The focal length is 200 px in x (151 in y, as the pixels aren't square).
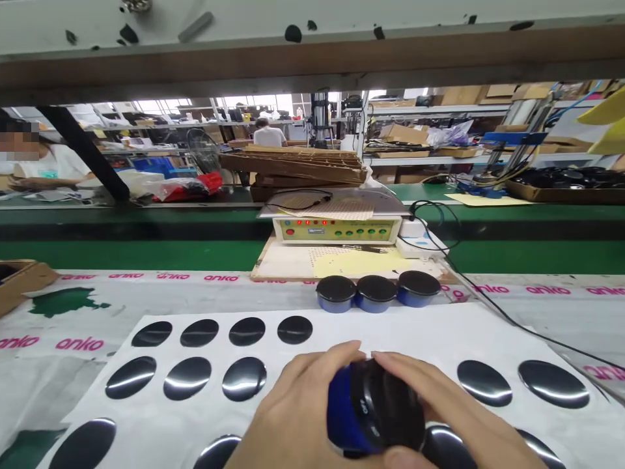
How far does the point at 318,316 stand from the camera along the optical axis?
1.017 ft

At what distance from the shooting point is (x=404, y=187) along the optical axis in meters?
2.276

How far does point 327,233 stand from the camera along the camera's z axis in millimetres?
434

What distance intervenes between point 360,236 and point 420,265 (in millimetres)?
134

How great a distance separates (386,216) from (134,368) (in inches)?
18.58

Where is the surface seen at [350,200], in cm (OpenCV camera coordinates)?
(8.8, -10.8, 47.5)

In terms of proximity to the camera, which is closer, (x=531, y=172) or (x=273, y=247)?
(x=273, y=247)

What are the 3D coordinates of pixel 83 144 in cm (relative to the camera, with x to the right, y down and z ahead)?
(-71.4, -37.2, 63.2)

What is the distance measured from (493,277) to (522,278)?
4.9cm

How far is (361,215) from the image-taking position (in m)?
0.389

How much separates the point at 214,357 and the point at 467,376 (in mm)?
307

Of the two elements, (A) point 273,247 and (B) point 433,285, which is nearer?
(B) point 433,285

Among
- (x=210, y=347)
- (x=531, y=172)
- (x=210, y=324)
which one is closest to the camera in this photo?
(x=210, y=347)

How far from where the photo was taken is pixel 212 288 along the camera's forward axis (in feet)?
1.199

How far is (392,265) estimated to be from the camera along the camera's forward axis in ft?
1.284

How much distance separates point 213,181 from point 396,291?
930 mm

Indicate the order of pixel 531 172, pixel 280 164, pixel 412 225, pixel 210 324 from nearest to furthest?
1. pixel 210 324
2. pixel 412 225
3. pixel 280 164
4. pixel 531 172

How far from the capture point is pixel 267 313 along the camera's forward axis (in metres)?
0.319

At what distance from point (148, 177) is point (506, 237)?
1.679 metres

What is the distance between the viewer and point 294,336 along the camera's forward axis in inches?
11.18

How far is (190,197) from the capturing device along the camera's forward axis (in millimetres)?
845

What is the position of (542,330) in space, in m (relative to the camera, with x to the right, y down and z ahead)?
(0.324, 0.179, 0.284)
